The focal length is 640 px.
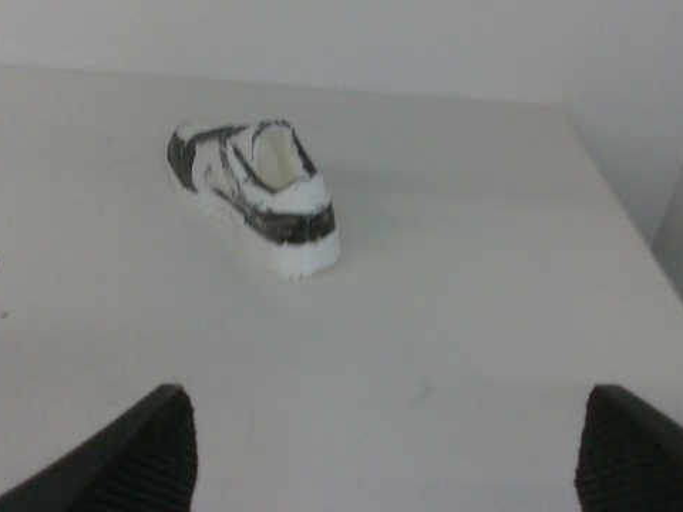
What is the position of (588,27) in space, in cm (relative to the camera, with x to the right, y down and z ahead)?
(22.8, -21.1, 59.1)

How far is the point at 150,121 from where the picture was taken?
536 millimetres

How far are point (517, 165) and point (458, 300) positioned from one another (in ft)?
0.632

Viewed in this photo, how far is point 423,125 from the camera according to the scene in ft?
1.879

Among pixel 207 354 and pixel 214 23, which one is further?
pixel 214 23

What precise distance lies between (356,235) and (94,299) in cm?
16.4

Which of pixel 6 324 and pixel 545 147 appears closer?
pixel 6 324

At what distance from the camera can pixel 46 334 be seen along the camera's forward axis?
331mm

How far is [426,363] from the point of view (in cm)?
33.1

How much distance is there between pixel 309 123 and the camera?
0.560 meters

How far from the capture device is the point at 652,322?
0.373 metres

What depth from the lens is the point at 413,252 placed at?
413mm

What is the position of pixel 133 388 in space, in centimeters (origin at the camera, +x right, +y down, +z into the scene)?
(-9.8, 6.2, 30.6)

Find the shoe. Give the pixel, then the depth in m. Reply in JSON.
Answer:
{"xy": [259, 192], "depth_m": 0.358}

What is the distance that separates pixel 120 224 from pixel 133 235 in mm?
16

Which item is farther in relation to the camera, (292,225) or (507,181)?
(507,181)

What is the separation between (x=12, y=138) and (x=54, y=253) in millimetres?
160

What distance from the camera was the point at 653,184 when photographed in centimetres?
68.6
